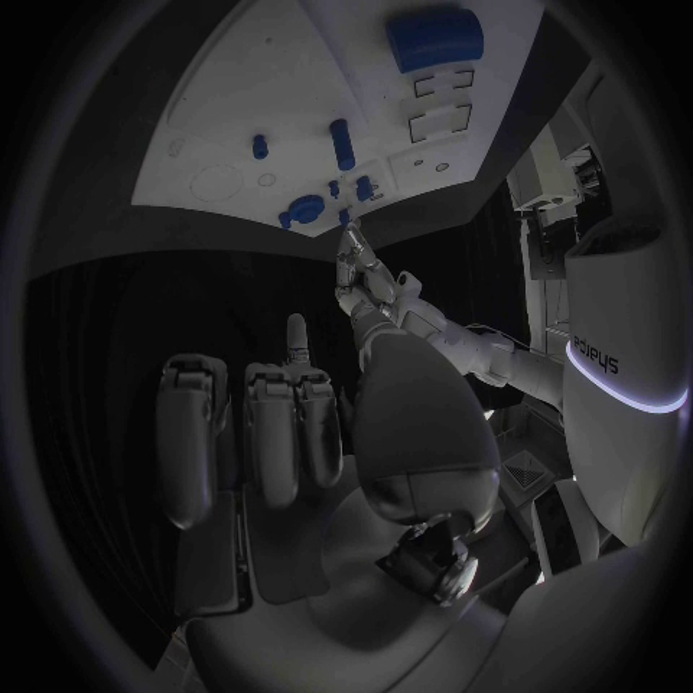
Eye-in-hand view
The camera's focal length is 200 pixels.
- What's the z-distance of pixel (293, 211) from the camera?
A: 5.2 in B: 24.0 in C: 51.6 in D: 11.1 in
- D
- What's the z-distance of pixel (446, 217) from the camera?
A: 8.5 in B: 13.1 in C: 20.1 in
- C
- What's the z-distance of pixel (230, 210) from the camera?
A: 9.0 in B: 4.1 in
- A
- What's the z-distance of pixel (221, 238) from the camera?
A: 11.7 in B: 7.3 in
- A
- What's the z-distance of pixel (262, 176) from the camera?
A: 12.9 in B: 22.1 in C: 7.6 in
- C
- What's the z-distance of pixel (469, 231) from the camera?
A: 66.3 in B: 104.8 in C: 41.9 in
- C
- What depth would a depth sensor at the camera report for pixel (195, 166)?
A: 5.1 in B: 2.4 in C: 1.1 in D: 11.0 in
- A
